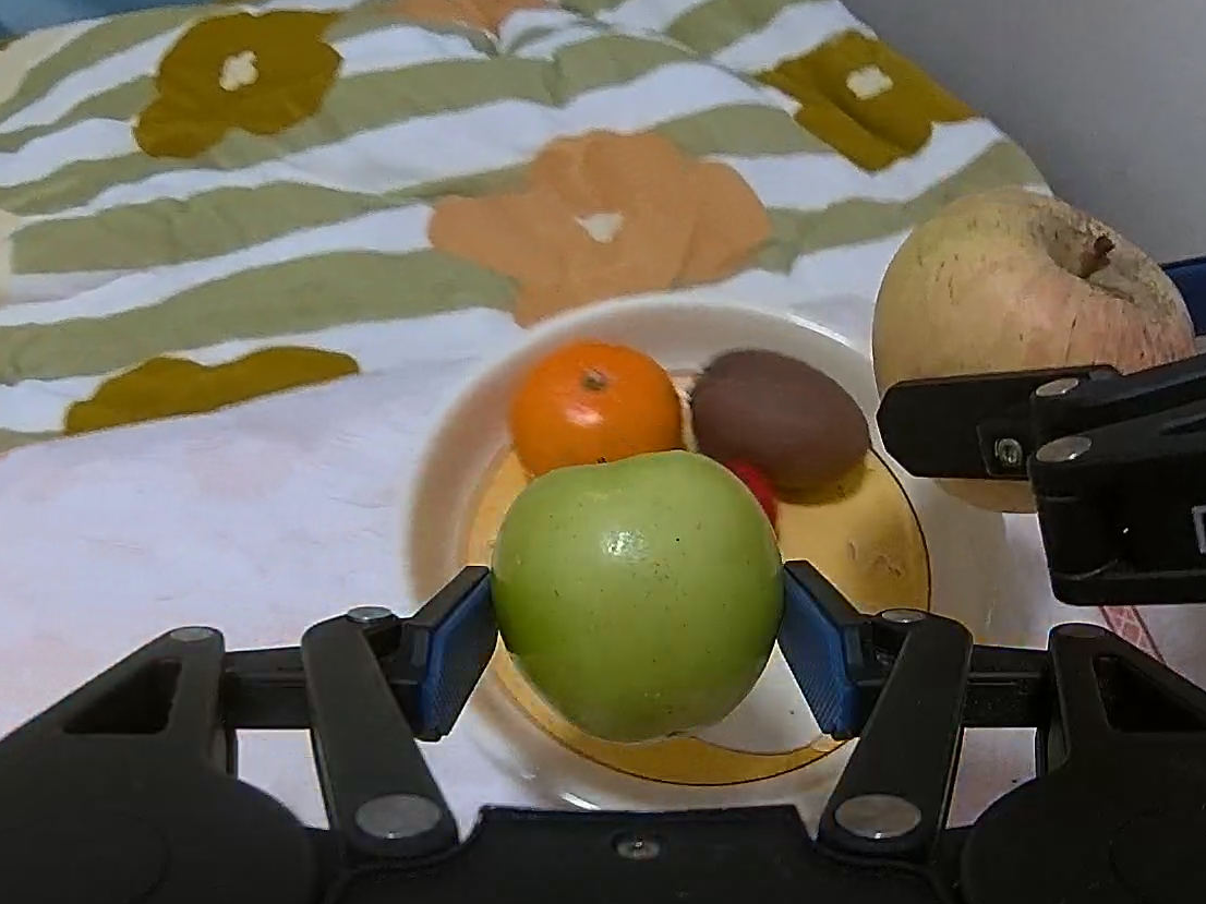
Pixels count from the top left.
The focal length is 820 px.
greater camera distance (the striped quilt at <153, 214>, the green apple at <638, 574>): The striped quilt
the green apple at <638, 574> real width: 5 centimetres
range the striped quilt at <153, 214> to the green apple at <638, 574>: 72 centimetres
